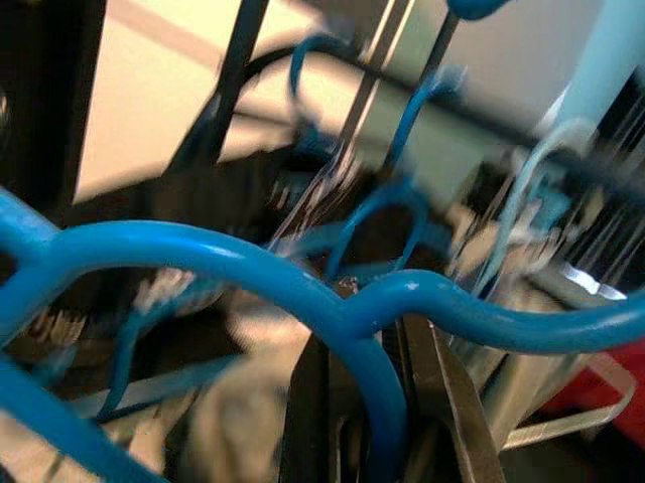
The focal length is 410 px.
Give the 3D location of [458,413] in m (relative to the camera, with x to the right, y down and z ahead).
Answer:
(0.022, 0.029, 0.066)

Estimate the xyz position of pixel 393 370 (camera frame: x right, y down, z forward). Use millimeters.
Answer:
(12, 22, 67)

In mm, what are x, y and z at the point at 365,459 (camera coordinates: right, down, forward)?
(7, 36, 65)

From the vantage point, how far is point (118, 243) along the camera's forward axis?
0.218 feet

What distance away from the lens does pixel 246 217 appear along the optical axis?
25.5 cm

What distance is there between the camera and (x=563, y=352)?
0.07 meters

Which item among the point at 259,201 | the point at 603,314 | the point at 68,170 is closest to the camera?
the point at 603,314

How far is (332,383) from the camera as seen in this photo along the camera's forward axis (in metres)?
0.07

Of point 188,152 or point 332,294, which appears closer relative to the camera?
point 332,294

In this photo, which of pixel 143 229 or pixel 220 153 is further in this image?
pixel 220 153

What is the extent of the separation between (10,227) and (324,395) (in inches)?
2.36

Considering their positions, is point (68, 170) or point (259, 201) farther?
point (68, 170)

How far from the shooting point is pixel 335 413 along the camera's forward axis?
0.215 feet

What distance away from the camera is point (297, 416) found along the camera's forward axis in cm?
6.6

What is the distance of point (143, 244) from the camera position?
0.217 feet

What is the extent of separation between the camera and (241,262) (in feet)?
0.21

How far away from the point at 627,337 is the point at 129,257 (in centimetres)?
8.1

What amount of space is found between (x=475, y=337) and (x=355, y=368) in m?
0.02

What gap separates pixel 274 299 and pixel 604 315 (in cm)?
5.2

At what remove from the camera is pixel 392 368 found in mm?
67

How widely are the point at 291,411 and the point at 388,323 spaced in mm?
22

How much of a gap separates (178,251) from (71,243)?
0.062 feet

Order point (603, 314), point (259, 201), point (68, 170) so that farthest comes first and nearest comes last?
point (68, 170) > point (259, 201) > point (603, 314)
